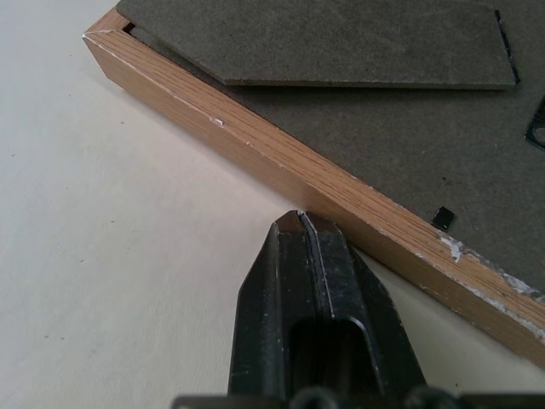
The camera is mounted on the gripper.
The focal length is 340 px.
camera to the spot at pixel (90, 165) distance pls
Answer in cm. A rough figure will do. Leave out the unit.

11

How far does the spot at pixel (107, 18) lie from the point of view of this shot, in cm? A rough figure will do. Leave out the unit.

11

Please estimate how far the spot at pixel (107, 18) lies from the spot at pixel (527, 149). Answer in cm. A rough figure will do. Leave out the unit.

14

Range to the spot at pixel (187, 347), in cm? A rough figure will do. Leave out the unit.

9

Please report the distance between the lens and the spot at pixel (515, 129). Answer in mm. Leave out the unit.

102

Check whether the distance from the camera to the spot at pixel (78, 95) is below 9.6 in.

Yep.

